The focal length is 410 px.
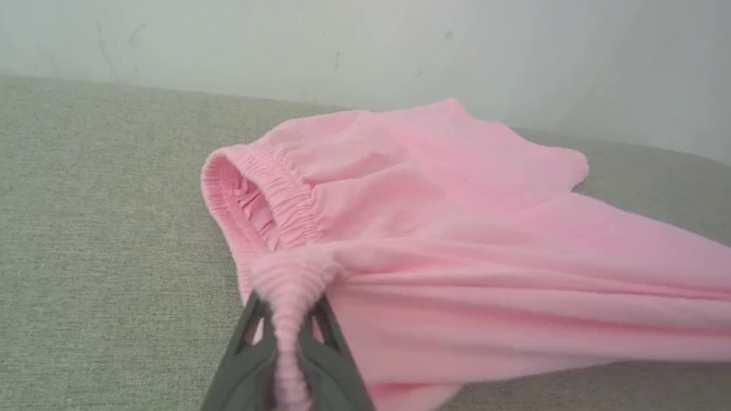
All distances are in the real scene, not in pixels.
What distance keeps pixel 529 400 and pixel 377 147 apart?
16.8 centimetres

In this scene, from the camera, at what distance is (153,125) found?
0.285m

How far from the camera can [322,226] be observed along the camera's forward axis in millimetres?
190

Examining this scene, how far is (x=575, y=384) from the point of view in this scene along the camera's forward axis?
0.204 metres

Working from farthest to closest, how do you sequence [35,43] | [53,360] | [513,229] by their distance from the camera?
[35,43]
[513,229]
[53,360]

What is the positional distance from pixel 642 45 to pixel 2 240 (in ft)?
2.307

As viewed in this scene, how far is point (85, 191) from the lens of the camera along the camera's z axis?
212 millimetres

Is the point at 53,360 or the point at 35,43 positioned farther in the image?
the point at 35,43

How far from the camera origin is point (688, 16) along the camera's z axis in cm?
56.4

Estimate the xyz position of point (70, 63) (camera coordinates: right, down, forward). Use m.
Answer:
(-0.339, -0.167, 0.433)

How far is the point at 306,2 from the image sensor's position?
17.81 inches

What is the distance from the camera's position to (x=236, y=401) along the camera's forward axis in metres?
0.062

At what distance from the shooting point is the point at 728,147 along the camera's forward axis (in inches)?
29.55

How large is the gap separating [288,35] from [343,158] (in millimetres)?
295

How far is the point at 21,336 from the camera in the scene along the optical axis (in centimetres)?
14.4

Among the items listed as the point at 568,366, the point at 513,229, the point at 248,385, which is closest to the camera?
the point at 248,385

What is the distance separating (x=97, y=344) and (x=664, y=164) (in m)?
0.530

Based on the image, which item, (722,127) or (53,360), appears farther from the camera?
(722,127)

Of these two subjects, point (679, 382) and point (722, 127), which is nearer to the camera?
point (679, 382)

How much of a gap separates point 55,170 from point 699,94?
2.651 feet

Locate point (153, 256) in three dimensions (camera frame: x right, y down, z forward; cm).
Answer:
(-10.4, 2.5, 18.9)

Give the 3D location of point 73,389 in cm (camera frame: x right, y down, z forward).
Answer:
(-11.0, 7.0, 13.6)

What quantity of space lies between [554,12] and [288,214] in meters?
0.483
